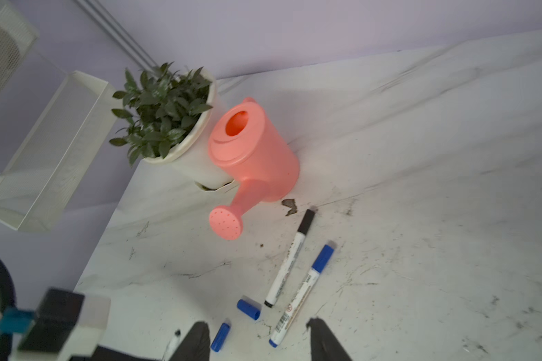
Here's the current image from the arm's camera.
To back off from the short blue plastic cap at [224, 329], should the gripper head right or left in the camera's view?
right
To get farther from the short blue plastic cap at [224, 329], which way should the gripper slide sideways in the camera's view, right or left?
right
